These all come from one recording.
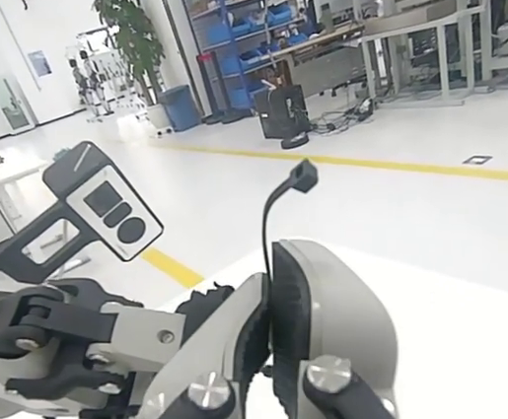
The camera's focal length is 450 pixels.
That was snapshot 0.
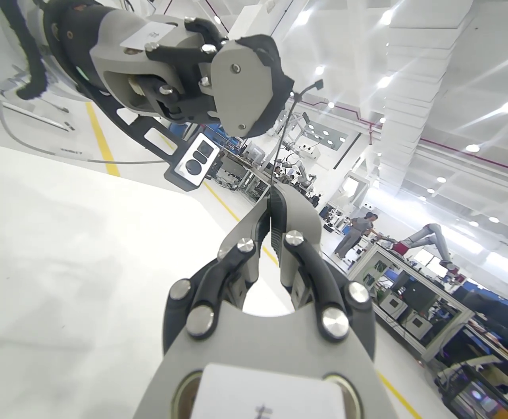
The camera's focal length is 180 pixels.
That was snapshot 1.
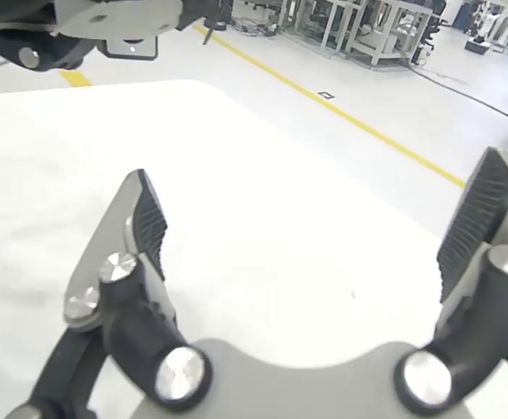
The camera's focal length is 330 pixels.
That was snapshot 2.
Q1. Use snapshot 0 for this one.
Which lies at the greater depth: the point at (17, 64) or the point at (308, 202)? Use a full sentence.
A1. For the point at (17, 64) versus the point at (308, 202), the deeper object is the point at (17, 64).

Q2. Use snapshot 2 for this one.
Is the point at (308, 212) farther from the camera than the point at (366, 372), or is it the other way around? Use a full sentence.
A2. Between the point at (308, 212) and the point at (366, 372), the greater distance from the camera belongs to the point at (308, 212).

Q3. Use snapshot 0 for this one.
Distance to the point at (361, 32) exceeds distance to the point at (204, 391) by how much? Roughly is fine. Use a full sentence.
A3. From the viewpoint, the point at (361, 32) is farther than the point at (204, 391) by approximately 13 feet.

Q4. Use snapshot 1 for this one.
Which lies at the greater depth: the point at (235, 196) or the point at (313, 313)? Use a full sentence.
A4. Checking the point at (235, 196) against the point at (313, 313), the farther from the camera turns out to be the point at (235, 196).

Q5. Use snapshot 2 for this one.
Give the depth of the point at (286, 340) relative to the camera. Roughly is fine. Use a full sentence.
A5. The picture puts the point at (286, 340) at a depth of 1 foot.

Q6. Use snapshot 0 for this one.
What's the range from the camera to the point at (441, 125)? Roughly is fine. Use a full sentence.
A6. The camera sees the point at (441, 125) at a depth of 10 feet.

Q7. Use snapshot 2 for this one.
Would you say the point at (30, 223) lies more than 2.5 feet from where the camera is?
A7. No

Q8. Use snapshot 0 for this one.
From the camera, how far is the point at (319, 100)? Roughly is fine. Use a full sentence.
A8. Measured from the camera, the point at (319, 100) is 15 feet away.

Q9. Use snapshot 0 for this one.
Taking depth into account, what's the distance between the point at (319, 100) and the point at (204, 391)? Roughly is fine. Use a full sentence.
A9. Between the point at (319, 100) and the point at (204, 391), the distance is 15 feet.

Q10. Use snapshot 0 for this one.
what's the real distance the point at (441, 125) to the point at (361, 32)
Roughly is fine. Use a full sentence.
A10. The distance of the point at (441, 125) from the point at (361, 32) is about 4 feet.

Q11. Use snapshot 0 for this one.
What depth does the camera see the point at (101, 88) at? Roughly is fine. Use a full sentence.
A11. The point at (101, 88) has a depth from the camera of 21 feet.

